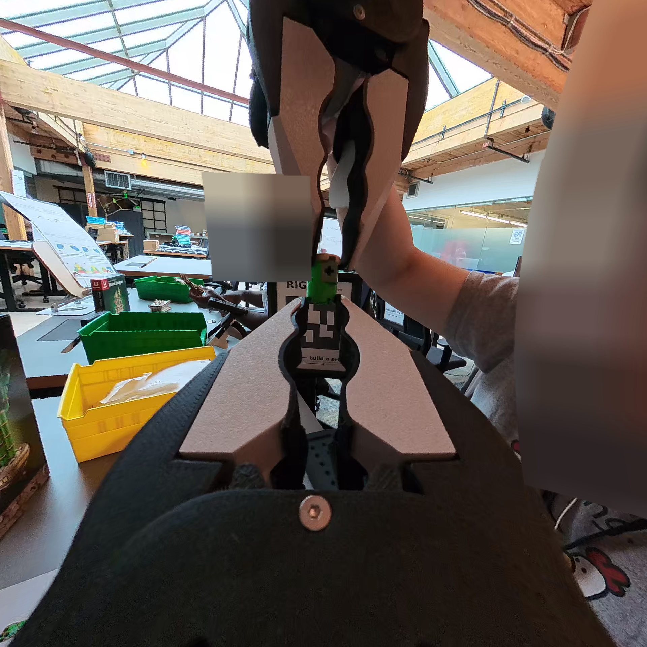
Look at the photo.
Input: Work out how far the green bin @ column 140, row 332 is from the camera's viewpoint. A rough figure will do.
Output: 73cm
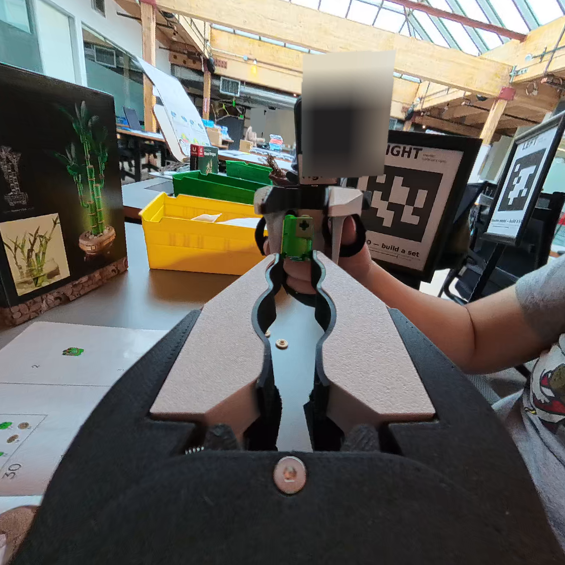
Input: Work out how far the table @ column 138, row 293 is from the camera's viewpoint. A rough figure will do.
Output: 45cm
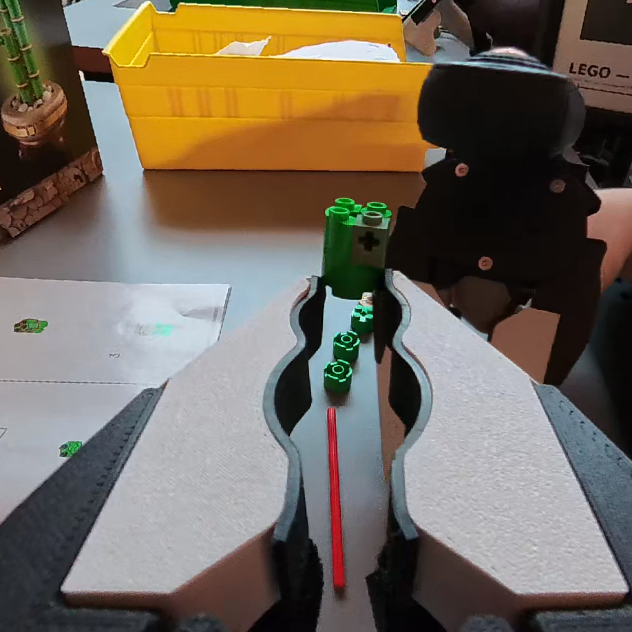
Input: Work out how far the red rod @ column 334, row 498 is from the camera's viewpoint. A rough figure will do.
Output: 25cm
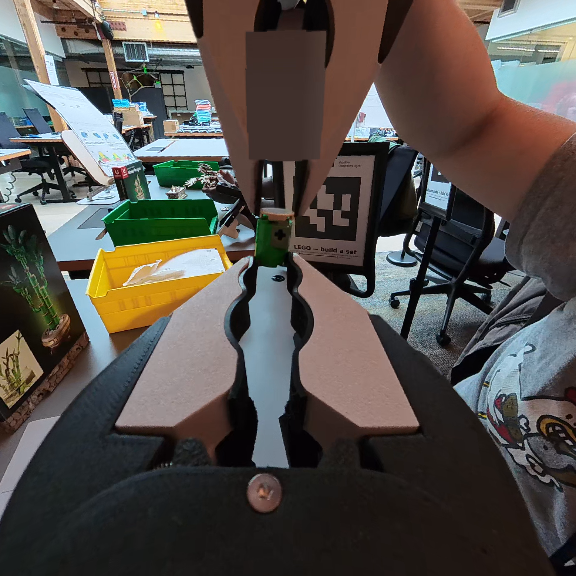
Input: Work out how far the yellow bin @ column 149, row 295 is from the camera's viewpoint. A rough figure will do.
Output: 55cm
